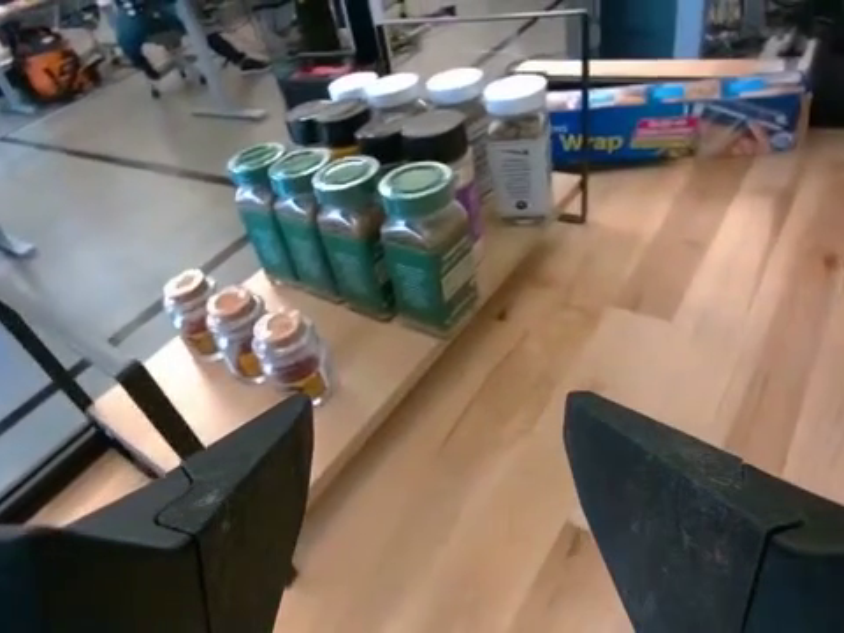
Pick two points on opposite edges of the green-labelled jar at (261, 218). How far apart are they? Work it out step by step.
Physical size ≈ 10.2 cm
Edge pixels: (255, 145), (266, 273)
Apparent size = √((266 − 255)² + (273 − 145)²) = 128 px
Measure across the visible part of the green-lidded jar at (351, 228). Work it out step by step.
Physical size ≈ 10.7 cm
Edge pixels: (344, 159), (360, 311)
Apparent size = √((360 − 344)² + (311 − 159)²) = 153 px
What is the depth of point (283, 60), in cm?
334.7
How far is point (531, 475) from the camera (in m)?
0.340
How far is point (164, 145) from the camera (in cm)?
354.4
